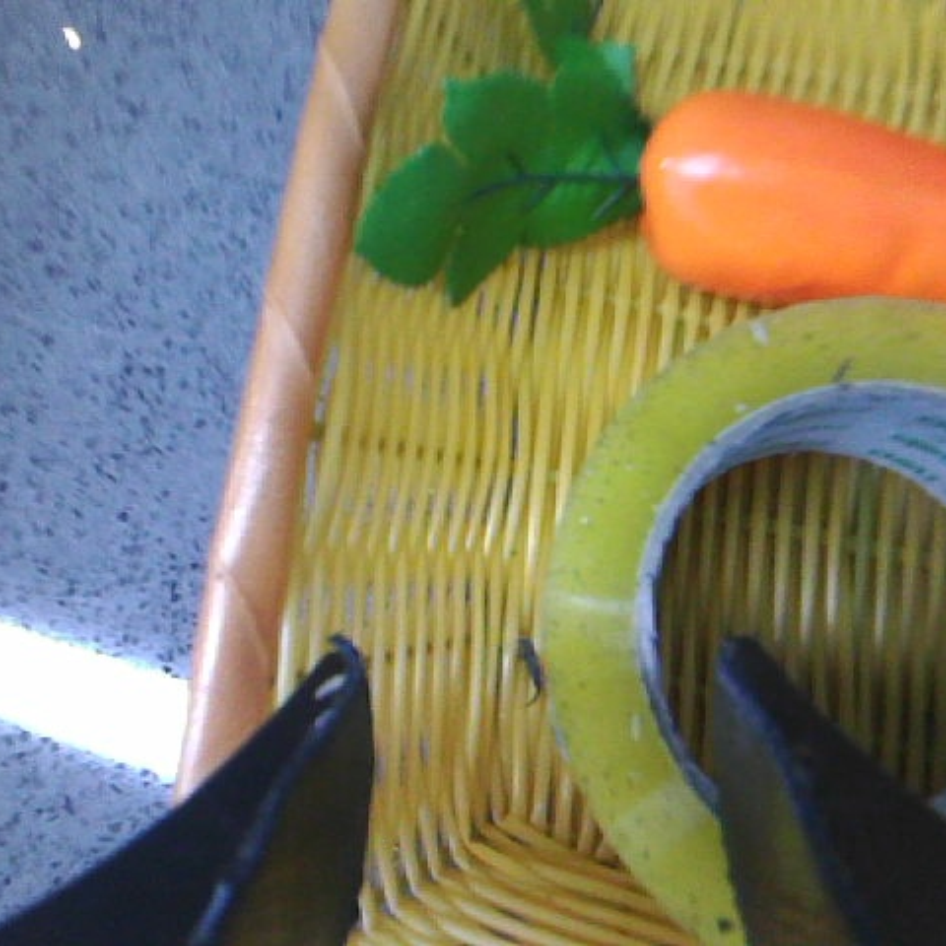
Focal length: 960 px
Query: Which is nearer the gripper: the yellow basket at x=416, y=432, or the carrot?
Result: yellow basket
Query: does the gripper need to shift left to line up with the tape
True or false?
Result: false
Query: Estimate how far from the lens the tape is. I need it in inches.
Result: 6.3
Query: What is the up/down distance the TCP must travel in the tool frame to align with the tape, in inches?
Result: up 0.9
